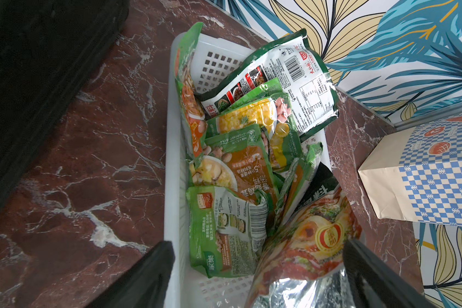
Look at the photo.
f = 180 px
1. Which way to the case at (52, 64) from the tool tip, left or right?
left
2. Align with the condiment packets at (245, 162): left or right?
left
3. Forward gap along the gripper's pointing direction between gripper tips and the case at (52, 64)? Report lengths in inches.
5 in
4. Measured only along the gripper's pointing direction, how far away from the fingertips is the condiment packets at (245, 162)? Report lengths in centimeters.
17 cm
